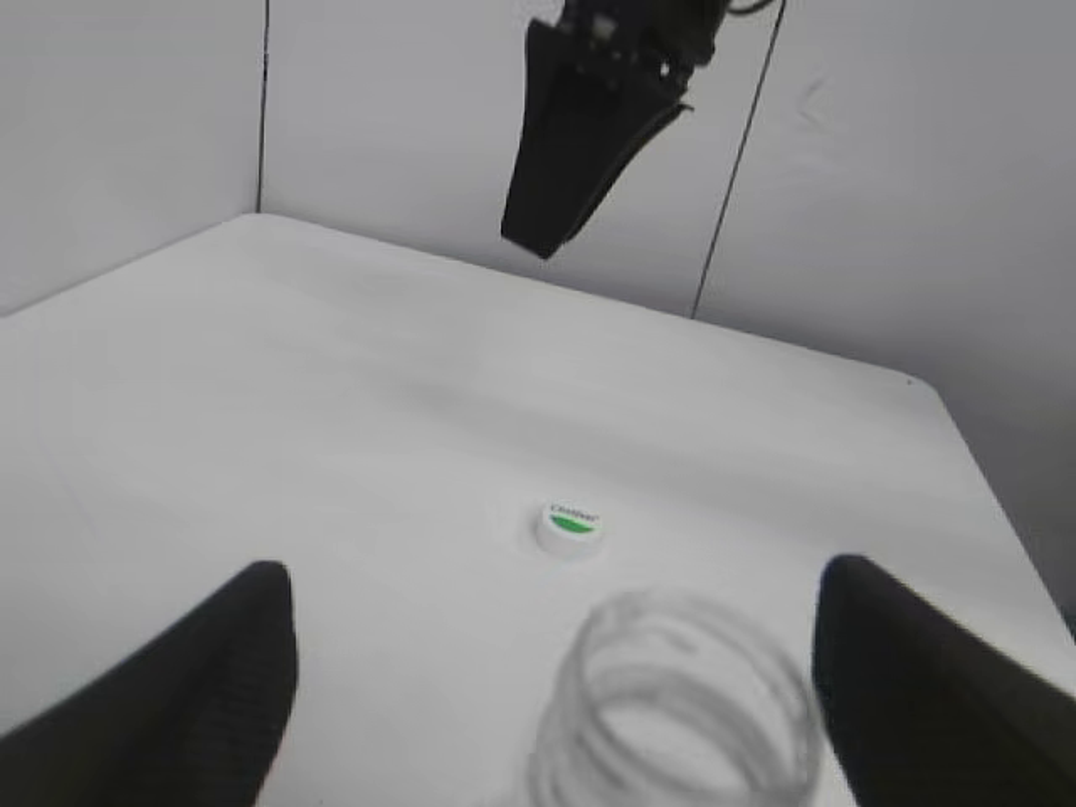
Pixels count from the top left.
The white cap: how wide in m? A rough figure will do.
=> 0.03m
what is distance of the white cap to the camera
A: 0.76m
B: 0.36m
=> B
